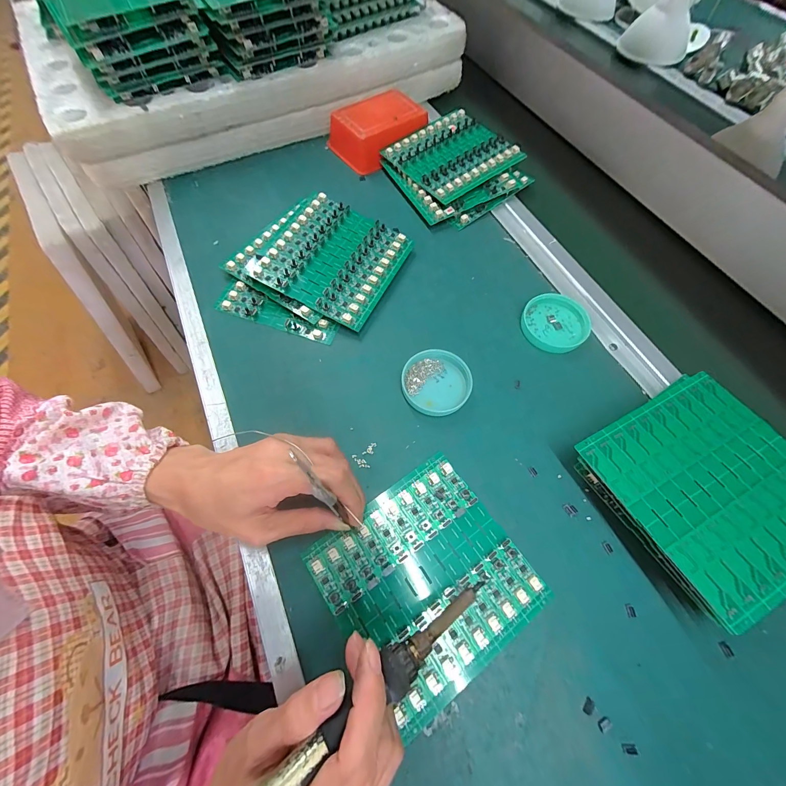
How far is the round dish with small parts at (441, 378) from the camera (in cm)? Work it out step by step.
Endpoints: (401, 383), (472, 383)
True span ≈ 6.8 cm
Span in the image = 472 - 401 = 71 px
Focal length ≈ 330 px
Distance = focal length · true span / span in the image = 330 · 6.8 / 71 = 31.6 cm
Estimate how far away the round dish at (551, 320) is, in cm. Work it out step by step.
Endpoints: (520, 323), (591, 323)
True span ≈ 7.4 cm
Span in the image = 591 - 520 = 71 px
Distance = focal length · true span / span in the image = 330 · 7.4 / 71 = 34.4 cm
